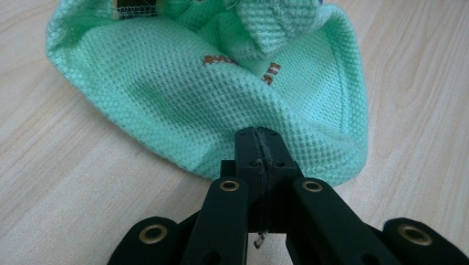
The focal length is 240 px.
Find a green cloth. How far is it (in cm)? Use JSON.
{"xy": [202, 71], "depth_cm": 8.9}
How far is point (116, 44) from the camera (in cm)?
9.1
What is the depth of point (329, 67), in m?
0.122
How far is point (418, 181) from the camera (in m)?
0.128
